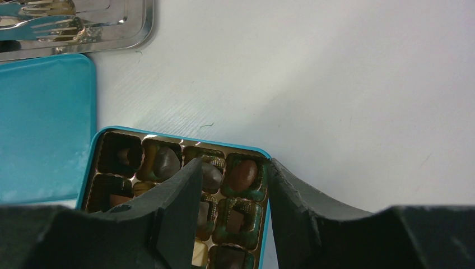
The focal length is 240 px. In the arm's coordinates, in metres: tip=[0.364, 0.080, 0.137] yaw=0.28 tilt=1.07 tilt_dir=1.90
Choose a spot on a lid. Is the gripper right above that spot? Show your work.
Lid: at (48, 83)
Where the gripper would land: (242, 168)
Offset right in the image ≈ -0.260 m
Offset up in the image ≈ 0.114 m
Image right, in the arm's axes = (cos(yaw), sin(yaw)) = (cos(0.28), sin(0.28)) = (0.961, 0.276)
Image up, in the arm's axes = (-sin(yaw), cos(yaw)) = (-0.276, 0.961)
Move = offset right × image right + offset up × image up = -0.260 × (0.961, 0.276) + 0.114 × (-0.276, 0.961) = (-0.281, 0.038) m
Target = tip + move = (0.364, 0.080) + (-0.281, 0.038) = (0.083, 0.118) m
Length of the move = √((-0.281)² + 0.038²) = 0.284 m
Lined up (within 0.02 m)? 0.284 ≥ 0.02, so no
